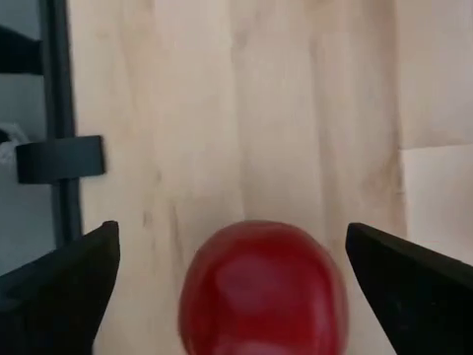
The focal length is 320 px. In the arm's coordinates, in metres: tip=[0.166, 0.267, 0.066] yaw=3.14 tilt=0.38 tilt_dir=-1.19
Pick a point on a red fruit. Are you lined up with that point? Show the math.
Red fruit: pixel (262, 287)
Spot straight below the gripper: (246, 210)
Gap right in the image ≈ 0.008 m
Gap up in the image ≈ -0.024 m
Image right, in the arm's axes = (cos(yaw), sin(yaw)) = (cos(3.14), sin(3.14)) = (-1.000, 0.002)
Image up, in the arm's axes = (-sin(yaw), cos(yaw)) = (-0.002, -1.000)
Move = gap right × image right + gap up × image up = 0.008 × (-1.000, 0.002) + (-0.024) × (-0.002, -1.000) = (-0.008, 0.024) m
Target = tip + move = (0.166, 0.267) + (-0.008, 0.024) = (0.158, 0.291) m
Distance to move = √((-0.008)² + 0.024²) = 0.025 m
Lined up (within 0.02 m)? 0.025 ≥ 0.02, so no
